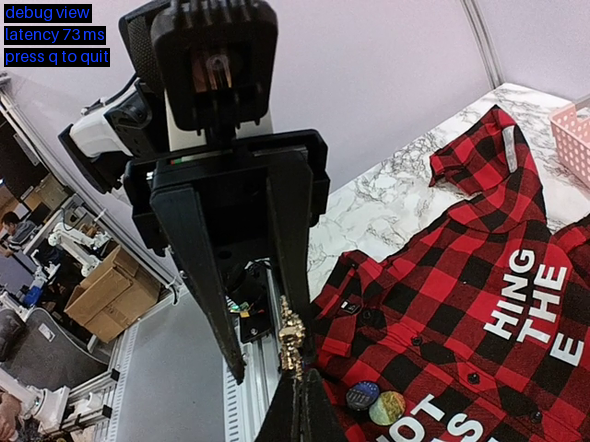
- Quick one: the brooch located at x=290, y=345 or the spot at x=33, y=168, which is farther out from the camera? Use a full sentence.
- Comparing the spot at x=33, y=168 with the brooch located at x=290, y=345, the object at greater depth is the spot at x=33, y=168.
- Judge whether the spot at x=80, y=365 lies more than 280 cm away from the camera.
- No.
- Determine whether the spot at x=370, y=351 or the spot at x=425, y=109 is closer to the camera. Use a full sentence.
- In this photo, of the spot at x=370, y=351 and the spot at x=425, y=109, the one closer to the camera is the spot at x=370, y=351.
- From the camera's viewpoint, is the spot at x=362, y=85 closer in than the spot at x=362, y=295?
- No.
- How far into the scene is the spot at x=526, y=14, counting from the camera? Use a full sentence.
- The spot at x=526, y=14 has a depth from the camera of 42.2 cm.
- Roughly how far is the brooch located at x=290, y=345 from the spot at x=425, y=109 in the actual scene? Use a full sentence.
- Taking depth into account, the brooch located at x=290, y=345 and the spot at x=425, y=109 are 73.4 cm apart.
